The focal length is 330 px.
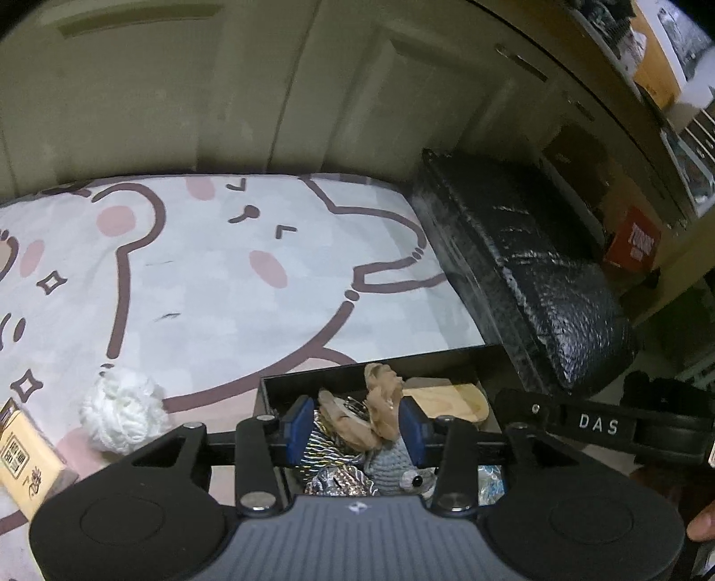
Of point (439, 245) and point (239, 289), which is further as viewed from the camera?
point (439, 245)

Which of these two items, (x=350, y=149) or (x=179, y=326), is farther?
(x=350, y=149)

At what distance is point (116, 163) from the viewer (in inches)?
10.63

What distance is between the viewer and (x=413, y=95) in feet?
0.99

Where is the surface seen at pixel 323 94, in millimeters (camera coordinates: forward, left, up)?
(285, 39, 222)

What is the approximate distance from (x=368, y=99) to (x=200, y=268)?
23.7 cm

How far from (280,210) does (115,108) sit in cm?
22.3

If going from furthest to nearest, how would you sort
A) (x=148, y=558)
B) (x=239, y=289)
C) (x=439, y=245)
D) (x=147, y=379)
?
1. (x=439, y=245)
2. (x=239, y=289)
3. (x=147, y=379)
4. (x=148, y=558)

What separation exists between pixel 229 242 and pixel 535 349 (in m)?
0.31

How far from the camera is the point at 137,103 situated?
22.7 cm

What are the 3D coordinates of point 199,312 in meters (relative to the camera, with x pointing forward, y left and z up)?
(0.247, 0.130, 0.001)

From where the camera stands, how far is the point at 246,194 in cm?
33.3

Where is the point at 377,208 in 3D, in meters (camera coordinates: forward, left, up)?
(0.407, -0.019, 0.132)

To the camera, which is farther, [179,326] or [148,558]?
[179,326]

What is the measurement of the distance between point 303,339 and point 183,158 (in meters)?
0.25

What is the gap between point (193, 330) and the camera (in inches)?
9.33

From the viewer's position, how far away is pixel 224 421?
0.697 ft

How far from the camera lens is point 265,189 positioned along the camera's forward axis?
34.8cm

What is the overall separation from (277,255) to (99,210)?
0.20 metres

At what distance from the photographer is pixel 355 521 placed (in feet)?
0.17

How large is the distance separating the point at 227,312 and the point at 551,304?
0.31 meters

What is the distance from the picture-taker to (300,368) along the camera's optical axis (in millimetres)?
260

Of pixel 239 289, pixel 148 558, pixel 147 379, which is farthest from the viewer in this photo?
pixel 239 289
